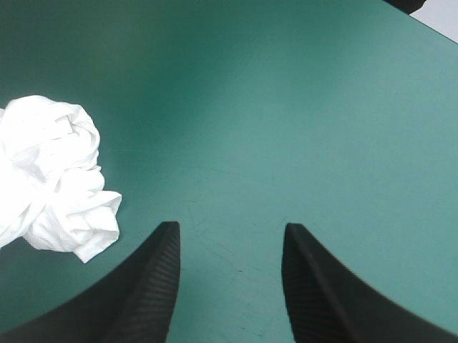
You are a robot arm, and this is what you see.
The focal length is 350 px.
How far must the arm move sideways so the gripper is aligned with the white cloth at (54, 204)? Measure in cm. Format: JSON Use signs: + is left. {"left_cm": 19.3}
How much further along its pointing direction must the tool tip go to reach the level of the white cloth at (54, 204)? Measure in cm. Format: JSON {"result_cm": 24.5}
